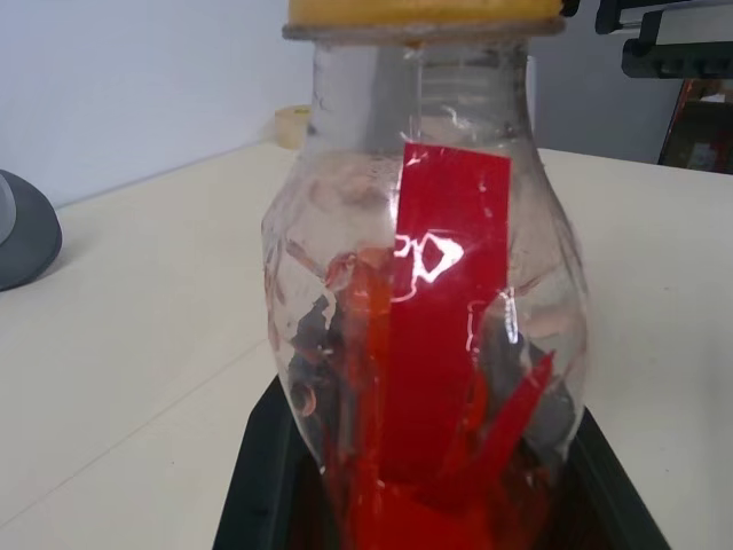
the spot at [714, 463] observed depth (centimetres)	22.5
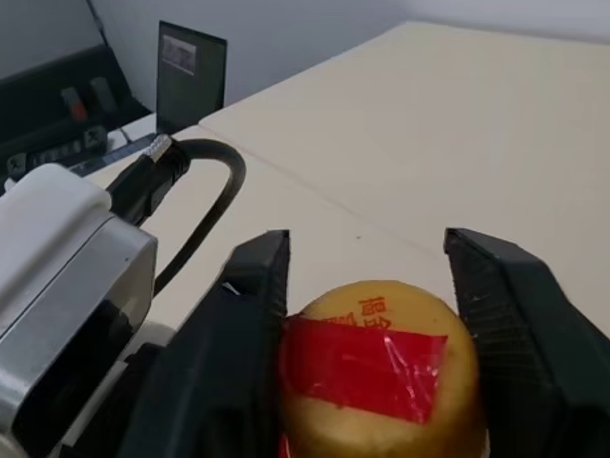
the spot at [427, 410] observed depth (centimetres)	7.1
